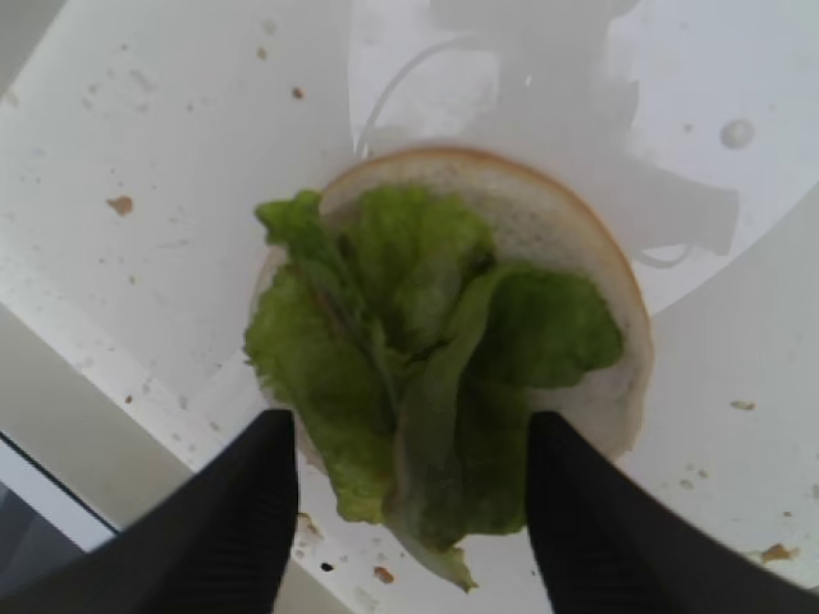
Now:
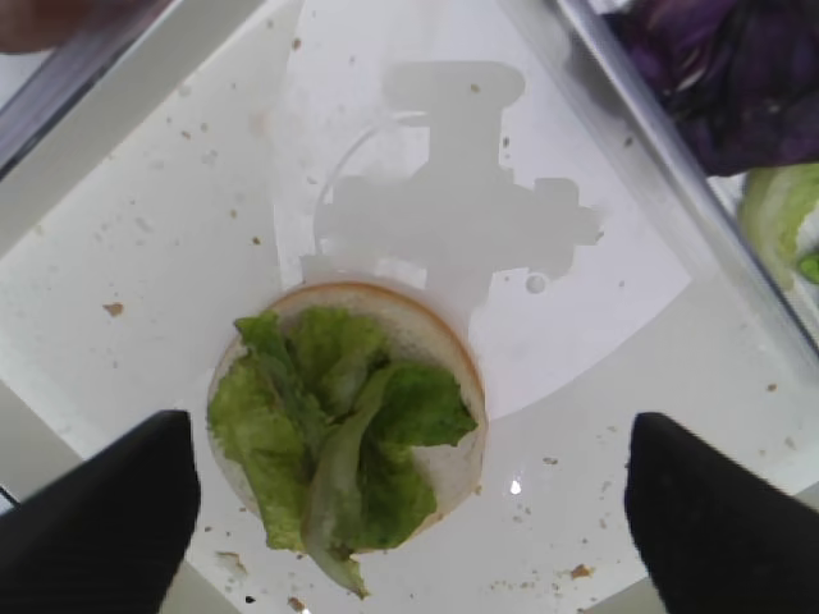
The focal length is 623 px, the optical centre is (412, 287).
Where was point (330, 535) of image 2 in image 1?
[421, 517]
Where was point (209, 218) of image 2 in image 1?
[228, 60]
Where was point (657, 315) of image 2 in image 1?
out of view
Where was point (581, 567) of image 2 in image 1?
[778, 547]
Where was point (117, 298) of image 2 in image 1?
[122, 190]
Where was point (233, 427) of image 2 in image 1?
[282, 361]
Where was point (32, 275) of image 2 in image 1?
[15, 163]
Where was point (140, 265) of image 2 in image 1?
[145, 140]
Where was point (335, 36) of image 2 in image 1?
out of view
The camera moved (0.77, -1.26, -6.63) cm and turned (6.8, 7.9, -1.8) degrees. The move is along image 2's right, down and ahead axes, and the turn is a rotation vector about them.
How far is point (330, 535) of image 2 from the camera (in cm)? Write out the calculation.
In image 1: (421, 517)
Lens distortion: small
With the camera's turn undone = (421, 517) rotated by (-6.8, -7.9, 1.8) degrees = (324, 607)
Disparity in y = 607 - 535 = 72 px
Pixels from centre = 607 - 287 = 320 px
Depth = (focal length × move down - pixels from centre × move ahead) / disparity = (623 × (-1.26) - 320 × (-6.63)) / 72 = (-784.98 - (-2121.6)) / 72 = 1336.62 / 72 = 18.6 cm
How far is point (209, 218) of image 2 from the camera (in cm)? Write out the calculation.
In image 1: (228, 60)
Lens distortion: small
With the camera's turn undone = (228, 60) rotated by (-6.8, -7.9, 1.8) degrees = (145, 125)
Disparity in y = 125 - 218 = -93 px
Pixels from centre = 125 - 287 = -162 px
Depth = (focal length × move down - pixels from centre × move ahead) / disparity = (623 × (-1.26) - (-162) × (-6.63)) / (-93) = (-784.98 - 1074.06) / (-93) = -1859.04 / (-93) = 20.0 cm
